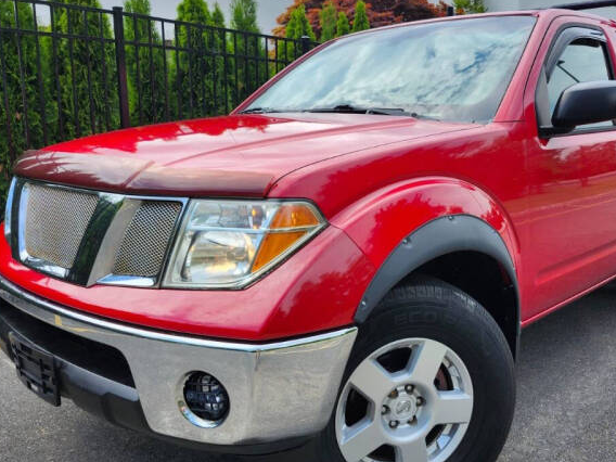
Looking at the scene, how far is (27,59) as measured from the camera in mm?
5874

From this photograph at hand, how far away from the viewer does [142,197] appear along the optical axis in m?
1.73

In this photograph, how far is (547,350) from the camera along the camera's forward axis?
3.36 m

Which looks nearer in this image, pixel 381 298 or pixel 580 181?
pixel 381 298

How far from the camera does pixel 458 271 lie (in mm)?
2189

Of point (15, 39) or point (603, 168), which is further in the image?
point (15, 39)

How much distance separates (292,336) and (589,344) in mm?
2562

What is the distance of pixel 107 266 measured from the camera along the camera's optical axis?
176 centimetres

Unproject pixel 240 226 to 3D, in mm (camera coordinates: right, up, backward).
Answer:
(-178, 13, -1637)

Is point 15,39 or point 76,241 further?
point 15,39

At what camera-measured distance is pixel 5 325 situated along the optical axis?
6.83ft

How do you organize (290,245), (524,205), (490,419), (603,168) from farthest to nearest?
(603,168) → (524,205) → (490,419) → (290,245)

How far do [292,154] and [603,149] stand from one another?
167 cm

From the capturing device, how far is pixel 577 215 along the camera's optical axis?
8.46 ft

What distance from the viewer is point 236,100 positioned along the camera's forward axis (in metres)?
6.85

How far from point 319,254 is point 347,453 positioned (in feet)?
2.00

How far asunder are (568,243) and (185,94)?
547 centimetres

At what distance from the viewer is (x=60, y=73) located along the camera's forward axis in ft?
20.5

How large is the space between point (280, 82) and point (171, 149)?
152 cm

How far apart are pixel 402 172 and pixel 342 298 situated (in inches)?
19.7

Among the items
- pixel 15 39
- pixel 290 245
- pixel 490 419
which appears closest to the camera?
pixel 290 245

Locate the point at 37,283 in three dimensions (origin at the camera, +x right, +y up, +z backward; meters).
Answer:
(-0.83, -0.16, -1.93)

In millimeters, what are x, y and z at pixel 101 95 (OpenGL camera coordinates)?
(-2086, 1369, -6352)
